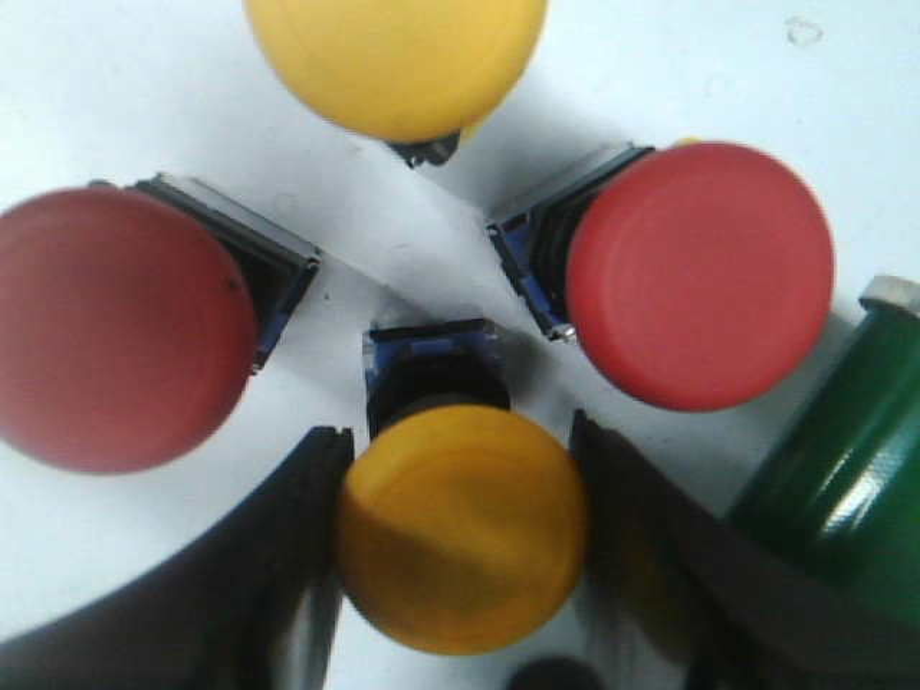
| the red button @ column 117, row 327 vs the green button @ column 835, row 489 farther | the green button |
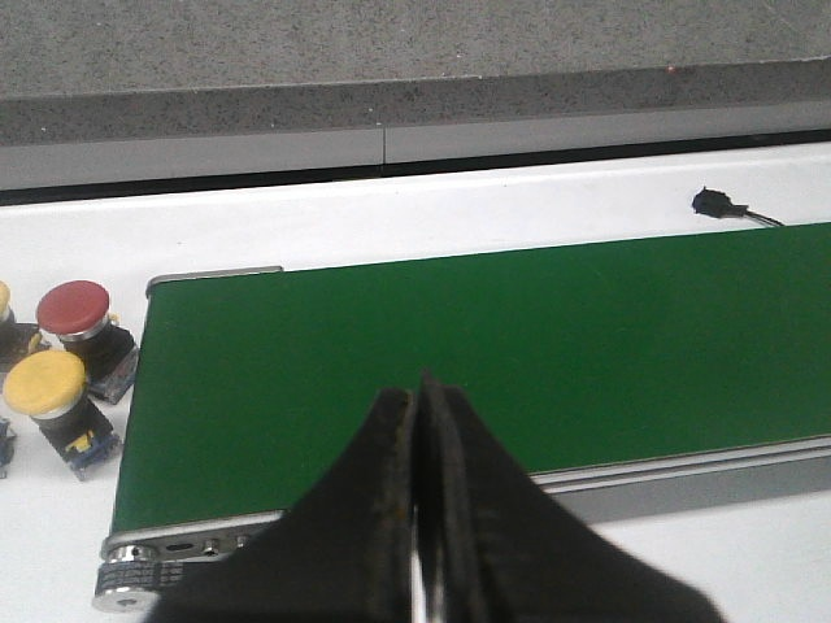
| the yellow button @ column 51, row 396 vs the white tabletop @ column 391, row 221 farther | the white tabletop |
